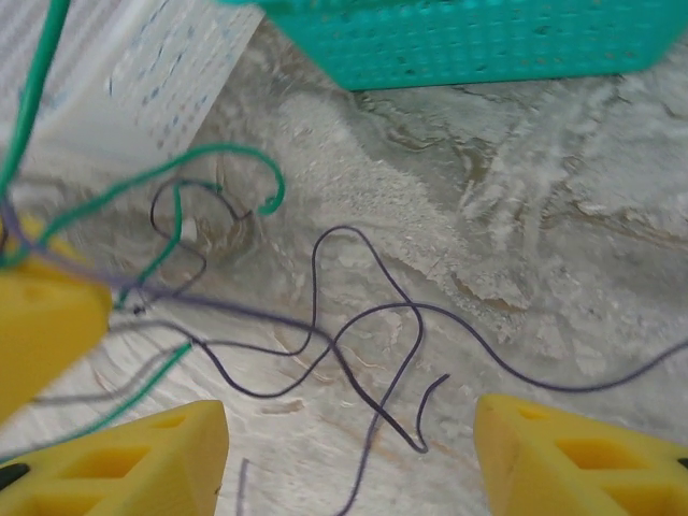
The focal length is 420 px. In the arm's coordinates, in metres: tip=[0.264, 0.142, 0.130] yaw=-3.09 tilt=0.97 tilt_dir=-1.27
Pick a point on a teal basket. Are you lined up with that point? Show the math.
Teal basket: pixel (369, 43)
Spot straight below the gripper: (437, 446)
Offset right in the picture: about -0.005 m
Offset up in the picture: about 0.203 m
Picture right, in the arm's axes = (cos(yaw), sin(yaw)) = (cos(-3.09), sin(-3.09)) = (-0.999, -0.052)
Picture up, in the arm's axes = (-sin(yaw), cos(yaw)) = (0.052, -0.999)
Move = offset right * picture right + offset up * picture up = -0.005 * (-0.999, -0.052) + 0.203 * (0.052, -0.999) = (0.016, -0.203) m
Goal = tip + move = (0.264, 0.142) + (0.016, -0.203) = (0.280, -0.061) m
Distance to move = sqrt(0.016^2 + (-0.203)^2) = 0.204 m
Lined up (within 0.02 m)? 0.204 >= 0.02, so no
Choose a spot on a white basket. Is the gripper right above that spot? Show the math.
White basket: pixel (142, 69)
Spot straight below the gripper: (437, 446)
Offset right in the picture: about -0.137 m
Offset up in the picture: about 0.205 m
Picture right, in the arm's axes = (cos(yaw), sin(yaw)) = (cos(-3.09), sin(-3.09)) = (-0.999, -0.052)
Picture up, in the arm's axes = (-sin(yaw), cos(yaw)) = (0.052, -0.999)
Move = offset right * picture right + offset up * picture up = -0.137 * (-0.999, -0.052) + 0.205 * (0.052, -0.999) = (0.148, -0.198) m
Goal = tip + move = (0.264, 0.142) + (0.148, -0.198) = (0.412, -0.056) m
Distance to move = sqrt(0.148^2 + (-0.198)^2) = 0.247 m
Lined up (within 0.02 m)? 0.247 >= 0.02, so no
